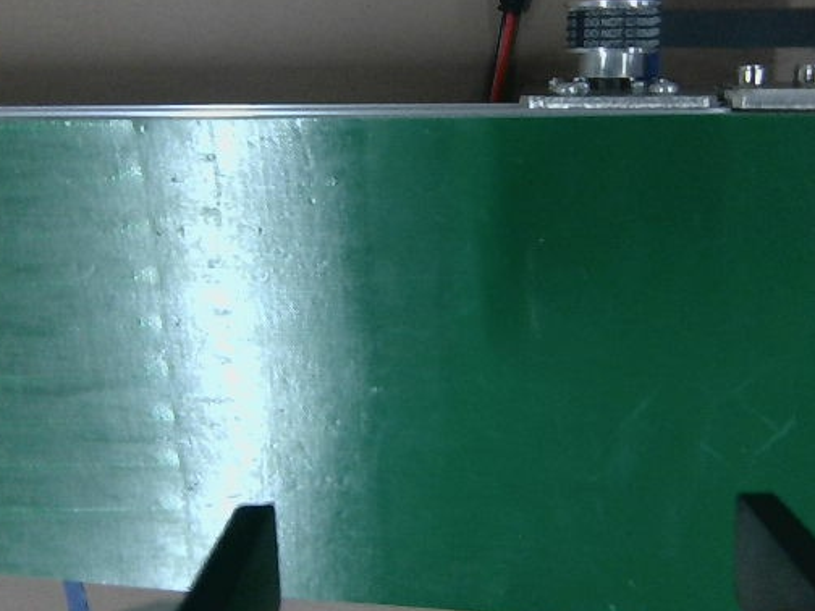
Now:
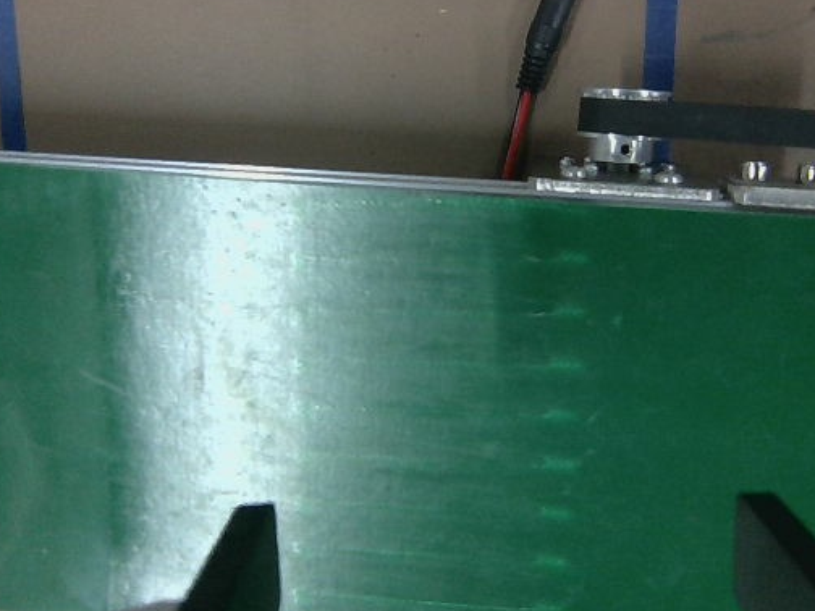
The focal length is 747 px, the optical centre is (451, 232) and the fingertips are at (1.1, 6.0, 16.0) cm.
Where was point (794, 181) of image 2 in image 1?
[792, 83]
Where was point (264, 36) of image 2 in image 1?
out of view
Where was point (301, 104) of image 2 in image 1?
[276, 41]
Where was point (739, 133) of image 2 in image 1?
[733, 38]
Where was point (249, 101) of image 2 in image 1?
[220, 41]
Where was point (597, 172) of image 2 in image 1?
[589, 88]
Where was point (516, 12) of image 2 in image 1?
out of view
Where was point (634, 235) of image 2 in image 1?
[631, 148]
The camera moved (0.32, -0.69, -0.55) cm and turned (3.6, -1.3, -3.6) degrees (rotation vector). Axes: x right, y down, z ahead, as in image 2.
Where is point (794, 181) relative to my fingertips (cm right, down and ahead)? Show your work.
In image 1: (792, 83)
Lens distortion: small
Without the rotation = (792, 83) rotated by (-3.6, 1.3, 3.6) degrees = (817, 152)
Disparity in y = 152 - 181 = -29 px
Pixels from centre = 152 - 232 = -80 px
Depth = (focal length * move down - pixels from centre * move ahead) / disparity = (747 * (-0.69) - (-80) * (-0.55)) / (-29) = (-515.43 - 44) / (-29) = -559.43 / (-29) = 19.3 cm
Right of the camera = (x - centre x) * depth / focal length = (794 - 451) * 19.3 / 747 = 8.9 cm
Down from the camera = (y - centre y) * depth / focal length = (181 - 232) * 19.3 / 747 = -1.3 cm
From the fingertips = (right, down, depth) - fingertips = (8.9, -1.3, 19.3) - (1.1, 6.0, 16.0) = (7.8, -7.3, 3.3) cm
Is that point where the fingertips would close? no
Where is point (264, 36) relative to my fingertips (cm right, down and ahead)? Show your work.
In image 1: out of view, so can't triangulate
Depth: about 27.0 cm
Right of the camera = (x - centre x) * depth / focal length = (264 - 451) * 27.0 / 747 = -6.8 cm
Down from the camera = (y - centre y) * depth / focal length = (36 - 232) * 27.0 / 747 = -7.1 cm
From the fingertips = (right, down, depth) - fingertips = (-6.8, -7.1, 27.0) - (1.1, 6.0, 16.0) = (-7.9, -13.1, 11.0) cm
Is that point where the fingertips would close? no
